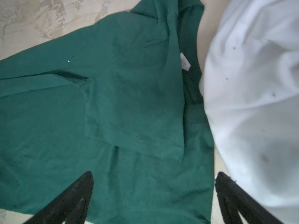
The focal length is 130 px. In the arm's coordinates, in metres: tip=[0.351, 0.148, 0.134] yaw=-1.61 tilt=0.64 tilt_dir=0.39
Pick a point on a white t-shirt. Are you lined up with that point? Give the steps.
White t-shirt: pixel (269, 97)
Where the gripper would land if lowered straight down: (174, 152)
Gap right in the image ≈ 0.095 m
Gap up in the image ≈ 0.063 m
Image right, in the arm's axes = (cos(yaw), sin(yaw)) = (cos(-1.61), sin(-1.61)) = (-0.039, -0.999)
Image up, in the arm's axes = (-sin(yaw), cos(yaw)) = (0.999, -0.039)
Move = gap right × image right + gap up × image up = 0.095 × (-0.039, -0.999) + 0.063 × (0.999, -0.039) = (0.059, -0.097) m
New position = tip + move = (0.351, 0.148) + (0.059, -0.097) = (0.410, 0.051) m
Length of the move = √(0.059² + (-0.097)²) = 0.114 m
Lined up (within 0.02 m)? 0.114 ≥ 0.02, so no
